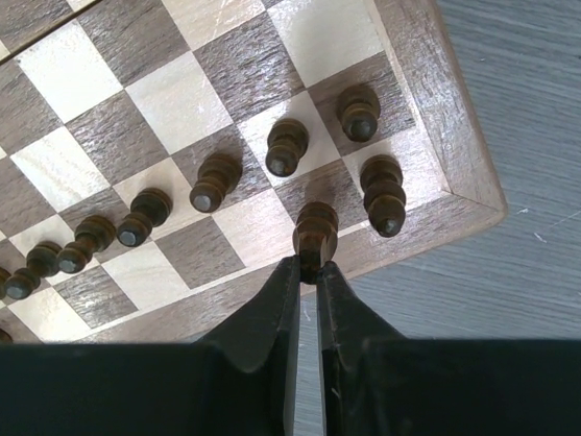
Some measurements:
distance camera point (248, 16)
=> The depth is 15.4cm.
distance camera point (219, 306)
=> The depth is 21.8cm.
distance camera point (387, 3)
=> The depth is 14.7cm.
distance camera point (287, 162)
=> The depth is 15.0cm.
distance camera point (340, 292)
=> The depth is 10.7cm.
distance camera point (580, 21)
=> The depth is 16.4cm.
